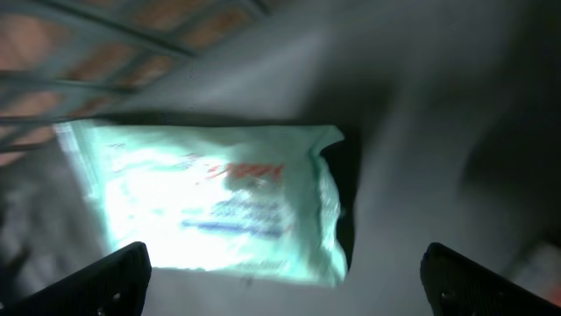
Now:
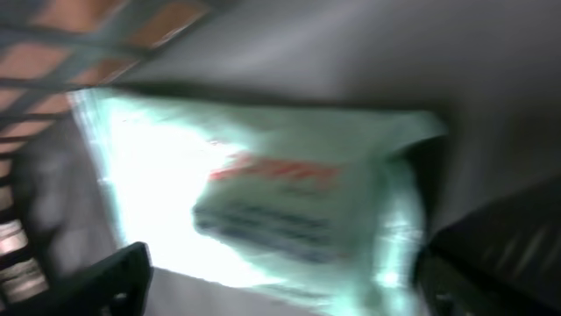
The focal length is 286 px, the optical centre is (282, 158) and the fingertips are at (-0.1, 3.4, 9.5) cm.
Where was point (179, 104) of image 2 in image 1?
[158, 129]
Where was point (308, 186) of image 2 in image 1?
[264, 180]
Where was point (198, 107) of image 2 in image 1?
[175, 131]
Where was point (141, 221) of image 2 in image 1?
[128, 228]
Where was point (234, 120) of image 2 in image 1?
[205, 139]
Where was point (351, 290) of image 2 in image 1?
[301, 253]
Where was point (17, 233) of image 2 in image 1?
out of view
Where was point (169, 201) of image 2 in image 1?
[156, 206]
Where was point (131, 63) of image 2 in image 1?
[113, 98]
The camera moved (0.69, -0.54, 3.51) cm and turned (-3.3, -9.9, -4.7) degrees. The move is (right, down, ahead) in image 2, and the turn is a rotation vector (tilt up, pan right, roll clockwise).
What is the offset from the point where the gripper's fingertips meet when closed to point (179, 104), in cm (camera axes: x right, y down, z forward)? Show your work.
In image 1: (158, 129)
Lens distortion: small
Corrected for the turn = (158, 129) rotated by (3.3, 9.9, 4.7) degrees = (216, 107)
Parallax in x = 216 − 179 = 37 px
Pixels from centre = 216 − 282 = -66 px
Depth = (focal length × move right − pixels from centre × move ahead) ÷ parallax = (286 × 0.69 − (-66) × 3.51) ÷ 37 = (197.34 − (-231.66)) ÷ 37 = 429 ÷ 37 = 11.6 cm
Right of the camera = (x − centre x) × depth ÷ focal length = (179 − 282) × 11.6 ÷ 286 = -4.2 cm
Down from the camera = (y − centre y) × depth ÷ focal length = (104 − 158) × 11.6 ÷ 286 = -2.2 cm
From the fingertips = (right, down, depth) − fingertips = (-4.2, -2.2, 11.6) − (-0.1, 3.4, 9.5) = (-4.1, -5.6, 2.1) cm
Between the fingers? no
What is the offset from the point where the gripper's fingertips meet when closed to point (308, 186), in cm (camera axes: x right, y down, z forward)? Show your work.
In image 1: (264, 180)
Lens distortion: small
Corrected for the turn = (264, 180) rotated by (3.3, 9.9, 4.7) degrees = (312, 164)
Parallax in y = 164 − 186 = -22 px
Pixels from centre = 164 − 158 = 6 px
Depth = (focal length × move down − pixels from centre × move ahead) ÷ parallax = (286 × (-0.54) − 6 × 3.51) ÷ (-22) = (-154.44 − 21.06) ÷ (-22) = -175.5 ÷ (-22) = 8.0 cm
Right of the camera = (x − centre x) × depth ÷ focal length = (308 − 282) × 8.0 ÷ 286 = 0.7 cm
Down from the camera = (y − centre y) × depth ÷ focal length = (186 − 158) × 8.0 ÷ 286 = 0.8 cm
From the fingertips = (right, down, depth) − fingertips = (0.7, 0.8, 8.0) − (-0.1, 3.4, 9.5) = (0.8, -2.6, -1.5) cm
Between the fingers? no
